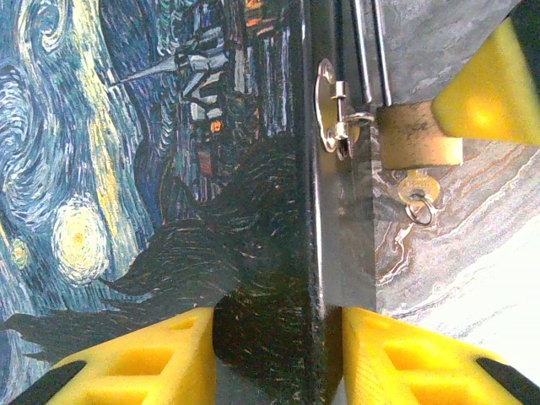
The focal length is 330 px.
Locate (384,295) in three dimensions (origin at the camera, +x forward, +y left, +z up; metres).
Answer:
(0.145, -0.049, -0.041)

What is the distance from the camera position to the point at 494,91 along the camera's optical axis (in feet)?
0.277

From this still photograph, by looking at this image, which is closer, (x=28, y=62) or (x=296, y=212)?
(x=296, y=212)

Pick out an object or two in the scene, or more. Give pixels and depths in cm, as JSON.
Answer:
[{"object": "key", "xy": [417, 186], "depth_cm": 13.7}]

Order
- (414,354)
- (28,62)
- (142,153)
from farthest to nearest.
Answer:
(28,62) → (142,153) → (414,354)

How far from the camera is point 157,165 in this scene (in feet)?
0.288

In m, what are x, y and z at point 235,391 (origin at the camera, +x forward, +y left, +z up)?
(0.083, 0.010, -0.048)

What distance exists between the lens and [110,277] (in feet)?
0.318

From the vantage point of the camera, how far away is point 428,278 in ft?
0.451

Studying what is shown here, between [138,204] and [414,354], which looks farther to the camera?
[138,204]

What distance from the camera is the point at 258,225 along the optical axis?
0.078 metres

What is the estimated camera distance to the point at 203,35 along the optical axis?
7.9 cm

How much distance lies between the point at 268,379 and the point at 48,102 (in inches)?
4.15

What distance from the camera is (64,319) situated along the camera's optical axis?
10.7cm

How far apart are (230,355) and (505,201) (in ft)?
0.373

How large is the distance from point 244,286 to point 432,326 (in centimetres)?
9.9

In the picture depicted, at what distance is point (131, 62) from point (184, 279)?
0.197 feet

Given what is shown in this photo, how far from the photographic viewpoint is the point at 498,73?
8.1 cm
